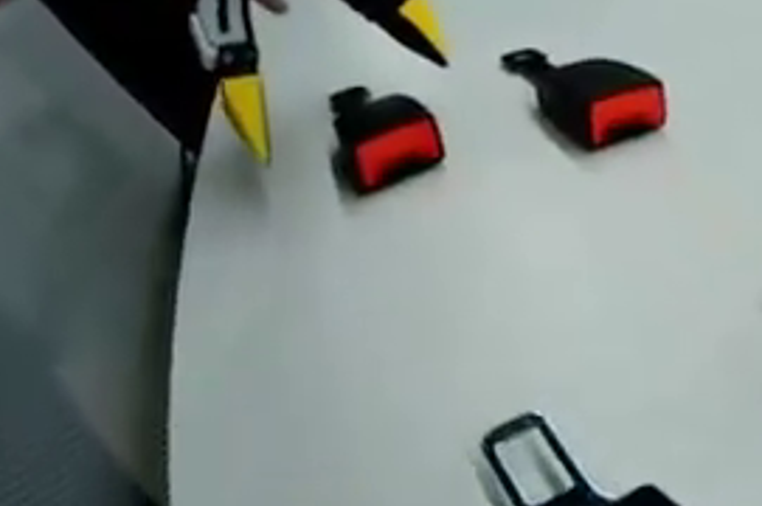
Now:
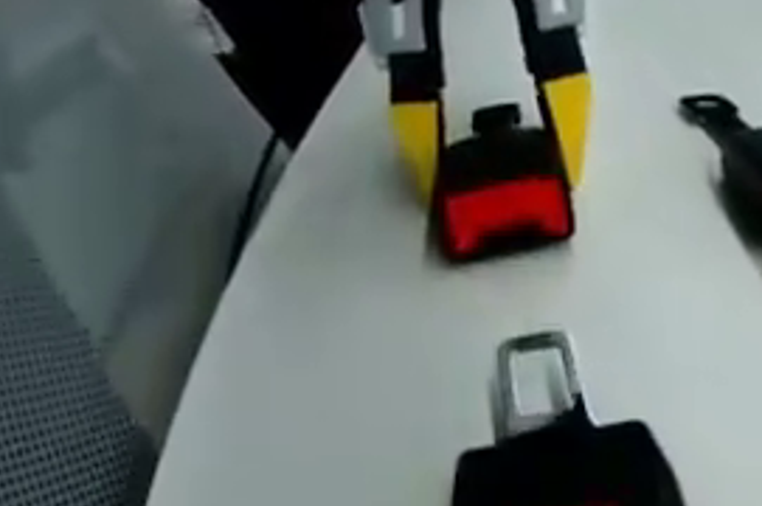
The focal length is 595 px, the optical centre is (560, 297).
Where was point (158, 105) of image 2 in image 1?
[87, 130]
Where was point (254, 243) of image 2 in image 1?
[188, 224]
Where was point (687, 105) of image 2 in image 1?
[507, 60]
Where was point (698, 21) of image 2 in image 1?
out of view
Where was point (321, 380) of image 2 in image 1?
[277, 293]
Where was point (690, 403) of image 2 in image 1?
[533, 245]
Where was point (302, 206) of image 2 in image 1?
[218, 190]
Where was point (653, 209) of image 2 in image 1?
[489, 137]
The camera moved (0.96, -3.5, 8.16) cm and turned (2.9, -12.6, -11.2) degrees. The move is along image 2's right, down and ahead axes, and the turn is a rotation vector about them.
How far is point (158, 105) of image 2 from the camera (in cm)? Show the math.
Match in image 1: (87, 130)
Lens distortion: too large to triangulate
Depth ~ 24.7 cm
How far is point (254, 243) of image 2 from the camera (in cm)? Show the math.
Match in image 1: (188, 224)
Lens distortion: too large to triangulate
Depth ~ 25.5 cm
